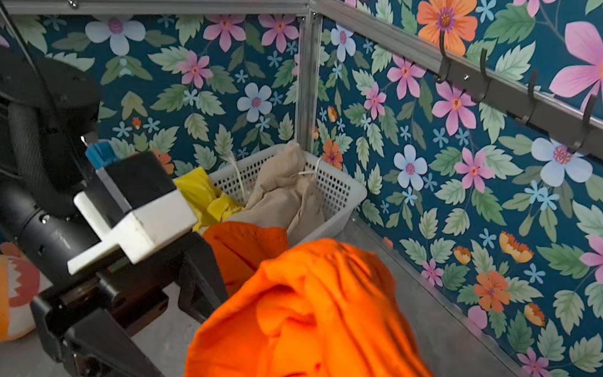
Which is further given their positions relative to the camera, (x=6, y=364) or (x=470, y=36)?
(x=6, y=364)

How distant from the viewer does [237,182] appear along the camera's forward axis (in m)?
0.836

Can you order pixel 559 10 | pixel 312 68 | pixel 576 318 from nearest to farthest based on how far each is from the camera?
pixel 559 10, pixel 576 318, pixel 312 68

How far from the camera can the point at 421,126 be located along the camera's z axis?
0.681 metres

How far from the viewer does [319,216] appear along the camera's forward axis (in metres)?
0.758

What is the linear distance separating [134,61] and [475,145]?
63.1 centimetres

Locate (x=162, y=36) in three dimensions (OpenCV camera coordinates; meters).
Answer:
(-0.246, -0.259, 0.761)

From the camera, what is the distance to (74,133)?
0.264 meters

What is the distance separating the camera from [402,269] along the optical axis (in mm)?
758

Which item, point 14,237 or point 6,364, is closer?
point 14,237

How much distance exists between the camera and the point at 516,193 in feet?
1.781

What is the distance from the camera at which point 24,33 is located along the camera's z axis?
2.191ft

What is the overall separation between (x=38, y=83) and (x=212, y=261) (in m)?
0.146

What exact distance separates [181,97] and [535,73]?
26.24 inches

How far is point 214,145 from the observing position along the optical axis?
0.929m

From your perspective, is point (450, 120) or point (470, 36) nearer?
point (470, 36)

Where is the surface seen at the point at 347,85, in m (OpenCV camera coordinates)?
(0.111, -0.213, 0.840)

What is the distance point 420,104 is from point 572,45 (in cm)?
26.9

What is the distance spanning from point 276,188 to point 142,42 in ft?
1.131

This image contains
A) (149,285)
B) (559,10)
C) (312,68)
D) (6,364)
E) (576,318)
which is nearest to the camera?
(149,285)

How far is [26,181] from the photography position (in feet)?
0.863

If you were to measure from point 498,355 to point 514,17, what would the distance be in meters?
0.526

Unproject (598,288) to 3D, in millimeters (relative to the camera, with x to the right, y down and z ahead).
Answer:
(426, 134, 460)
